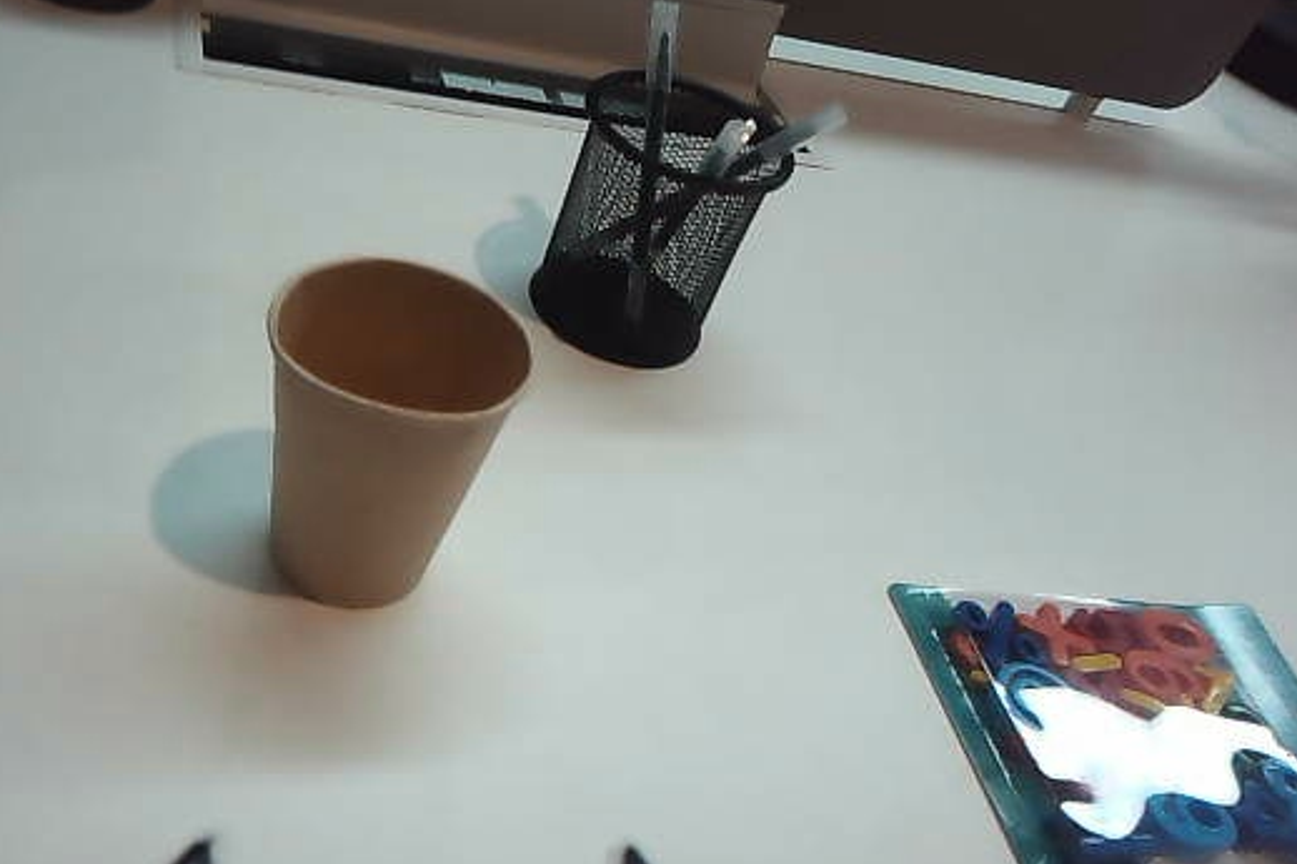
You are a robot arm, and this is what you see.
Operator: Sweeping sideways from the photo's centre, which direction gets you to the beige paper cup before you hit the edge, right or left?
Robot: left
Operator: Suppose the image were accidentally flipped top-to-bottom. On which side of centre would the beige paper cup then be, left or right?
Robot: left
